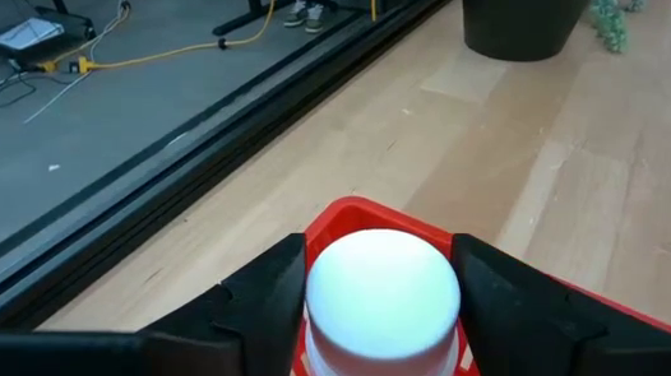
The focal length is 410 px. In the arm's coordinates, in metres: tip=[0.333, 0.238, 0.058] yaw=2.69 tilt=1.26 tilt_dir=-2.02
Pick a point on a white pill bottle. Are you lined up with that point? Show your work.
White pill bottle: pixel (383, 295)
Where the gripper would land if it went straight down: (363, 373)
Offset right in the image ≈ 0.002 m
Offset up in the image ≈ -0.021 m (measured parallel to the ground, though from here the point appears above the landing spot)
Image right, in the arm's axes = (cos(yaw), sin(yaw)) = (cos(2.69), sin(2.69)) = (-0.900, 0.436)
Image up, in the arm's axes = (-sin(yaw), cos(yaw)) = (-0.436, -0.900)
Move = offset right × image right + offset up × image up = 0.002 × (-0.900, 0.436) + (-0.021) × (-0.436, -0.900) = (0.007, 0.020) m
Target = tip + move = (0.333, 0.238) + (0.007, 0.020) = (0.340, 0.258) m
Distance to move = √(0.007² + 0.020²) = 0.021 m
Lined up (within 0.02 m)? 0.021 ≥ 0.02, so no
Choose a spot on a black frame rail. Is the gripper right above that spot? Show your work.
Black frame rail: pixel (211, 157)
Where the gripper would land if it went straight down: (363, 373)
Offset right in the image ≈ -0.076 m
Offset up in the image ≈ 0.112 m
Image right, in the arm's axes = (cos(yaw), sin(yaw)) = (cos(2.69), sin(2.69)) = (-0.900, 0.436)
Image up, in the arm's axes = (-sin(yaw), cos(yaw)) = (-0.436, -0.900)
Move = offset right × image right + offset up × image up = -0.076 × (-0.900, 0.436) + 0.112 × (-0.436, -0.900) = (0.020, -0.134) m
Target = tip + move = (0.333, 0.238) + (0.020, -0.134) = (0.353, 0.104) m
Distance to move = √(0.020² + (-0.134)²) = 0.135 m
Lined up (within 0.02 m)? 0.135 ≥ 0.02, so no
